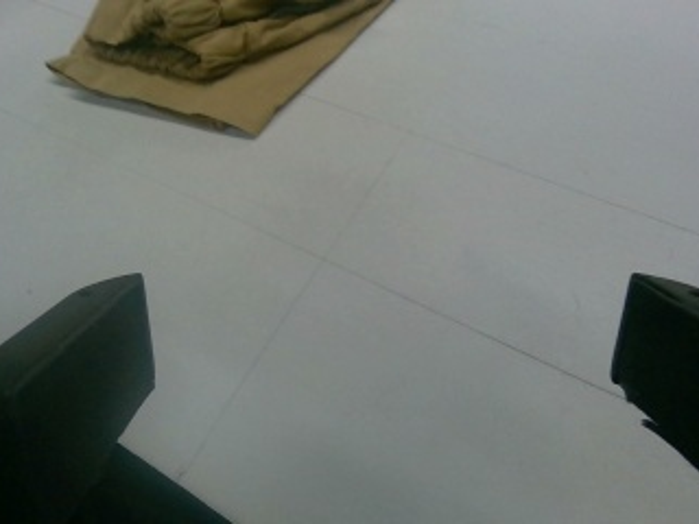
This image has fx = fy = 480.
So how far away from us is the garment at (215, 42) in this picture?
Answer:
0.267 m.
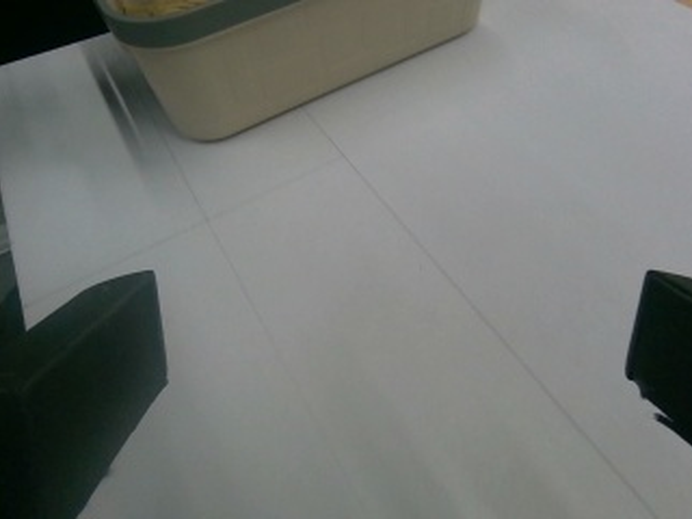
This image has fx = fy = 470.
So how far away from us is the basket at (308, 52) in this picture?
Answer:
0.293 m.
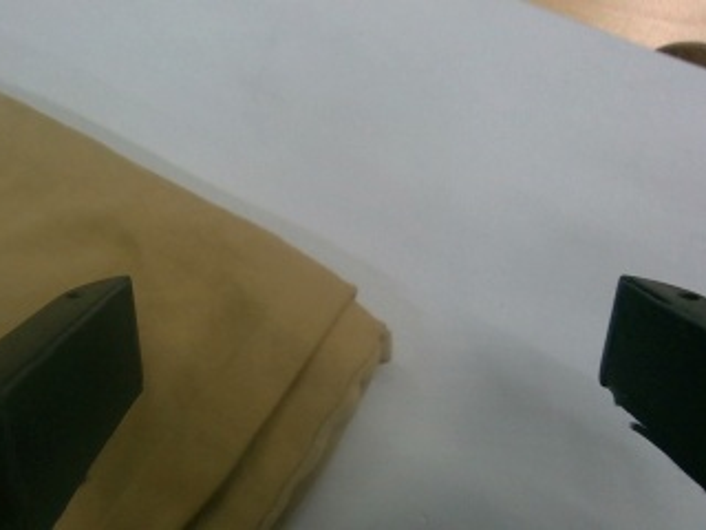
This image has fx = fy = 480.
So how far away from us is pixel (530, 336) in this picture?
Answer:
0.122 m.
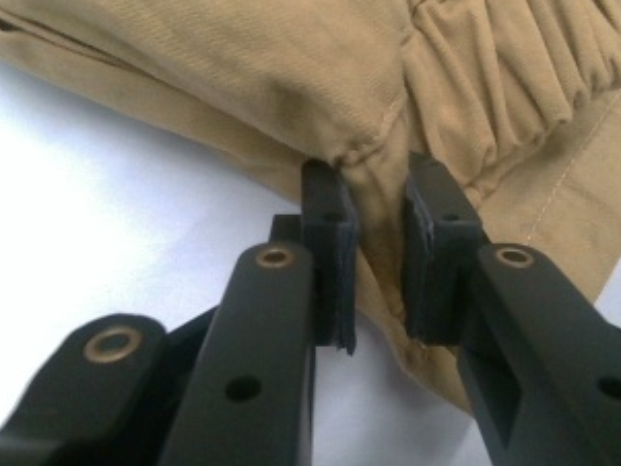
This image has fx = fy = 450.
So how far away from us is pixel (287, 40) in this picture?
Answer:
0.072 m.
